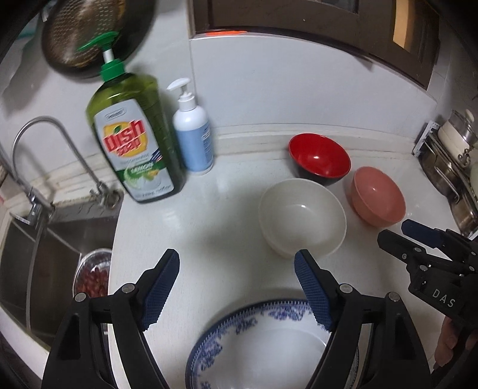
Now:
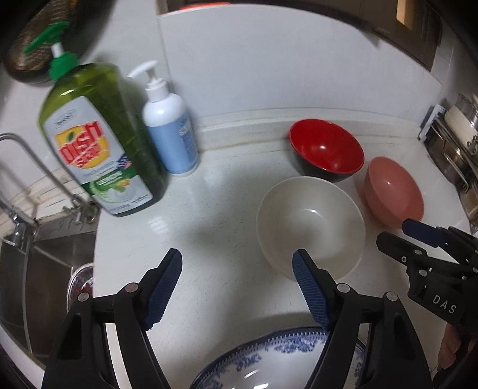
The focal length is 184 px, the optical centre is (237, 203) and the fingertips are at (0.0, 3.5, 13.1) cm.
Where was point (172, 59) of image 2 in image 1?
[198, 76]
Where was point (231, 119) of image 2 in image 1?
[242, 130]
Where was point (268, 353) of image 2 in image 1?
[263, 317]
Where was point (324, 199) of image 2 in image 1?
[315, 198]
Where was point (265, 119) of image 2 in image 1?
[270, 132]
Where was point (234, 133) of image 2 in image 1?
[244, 142]
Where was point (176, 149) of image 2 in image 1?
[197, 151]
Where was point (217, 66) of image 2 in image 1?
[234, 86]
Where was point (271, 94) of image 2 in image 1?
[276, 111]
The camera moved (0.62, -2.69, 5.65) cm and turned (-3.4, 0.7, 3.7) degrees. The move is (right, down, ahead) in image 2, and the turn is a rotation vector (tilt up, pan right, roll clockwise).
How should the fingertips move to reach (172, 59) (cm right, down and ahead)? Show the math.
Same point in image 1: (198, 76)
Lens distortion: too large to triangulate
Depth by eye ≈ 17.7 cm
Right of the camera ≈ -8.6 cm
Down from the camera ≈ -19.1 cm
Offset = (right, down, depth) - fingertips = (-8.6, -19.1, 17.7) - (0.0, 3.5, 13.1) = (-8.6, -22.6, 4.6) cm
Would closing now pinch that exact spot? no
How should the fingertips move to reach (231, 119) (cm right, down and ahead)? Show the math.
Same point in image 1: (242, 130)
Lens distortion: small
With the camera's turn undone = (242, 130) rotated by (3.4, -0.7, -3.7) degrees = (235, 117)
Shift in x = 235 - 231 = 4 px, too small to triangulate
Depth by eye ≈ 28.4 cm
Right of the camera ≈ -1.0 cm
Down from the camera ≈ -13.9 cm
Offset = (right, down, depth) - fingertips = (-1.0, -13.9, 28.4) - (0.0, 3.5, 13.1) = (-1.0, -17.4, 15.3) cm
Would closing now pinch that exact spot? no
